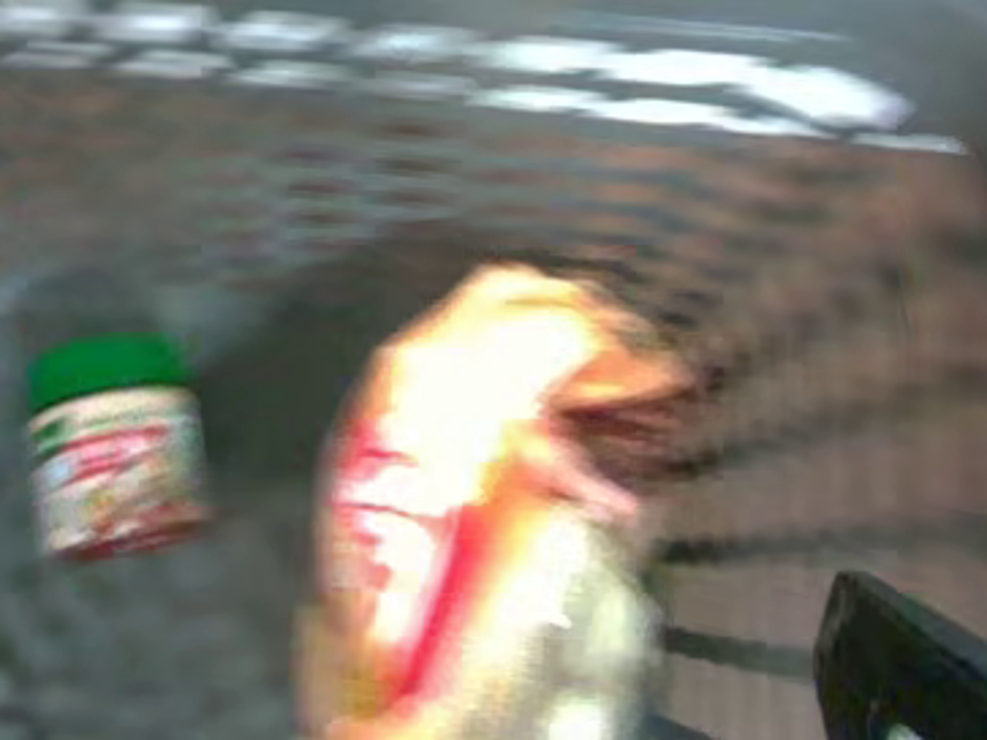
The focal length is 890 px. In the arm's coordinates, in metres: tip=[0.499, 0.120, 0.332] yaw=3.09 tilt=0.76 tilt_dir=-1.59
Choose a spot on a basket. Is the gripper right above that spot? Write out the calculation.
Basket: pixel (9, 104)
Going straight down, the gripper lands at: (391, 604)
Offset right in the picture ≈ -0.128 m
Offset up in the picture ≈ 0.159 m
Picture right, in the arm's axes = (cos(yaw), sin(yaw)) = (cos(3.09), sin(3.09)) = (-0.999, 0.052)
Picture up, in the arm's axes = (-sin(yaw), cos(yaw)) = (-0.052, -0.999)
Move = offset right * picture right + offset up * picture up = -0.128 * (-0.999, 0.052) + 0.159 * (-0.052, -0.999) = (0.120, -0.165) m
Goal = tip + move = (0.499, 0.120) + (0.120, -0.165) = (0.619, -0.045) m
Distance to move = sqrt(0.120^2 + (-0.165)^2) = 0.204 m
Lined up (within 0.02 m)? 0.204 >= 0.02, so no
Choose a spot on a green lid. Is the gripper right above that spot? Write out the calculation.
Green lid: pixel (112, 363)
Going straight down, the gripper lands at: (391, 604)
Offset right in the picture ≈ -0.120 m
Offset up in the picture ≈ 0.096 m
Picture right, in the arm's axes = (cos(yaw), sin(yaw)) = (cos(3.09), sin(3.09)) = (-0.999, 0.052)
Picture up, in the arm's axes = (-sin(yaw), cos(yaw)) = (-0.052, -0.999)
Move = offset right * picture right + offset up * picture up = -0.120 * (-0.999, 0.052) + 0.096 * (-0.052, -0.999) = (0.115, -0.102) m
Goal = tip + move = (0.499, 0.120) + (0.115, -0.102) = (0.614, 0.018) m
Distance to move = sqrt(0.115^2 + (-0.102)^2) = 0.154 m
Lined up (within 0.02 m)? 0.154 >= 0.02, so no
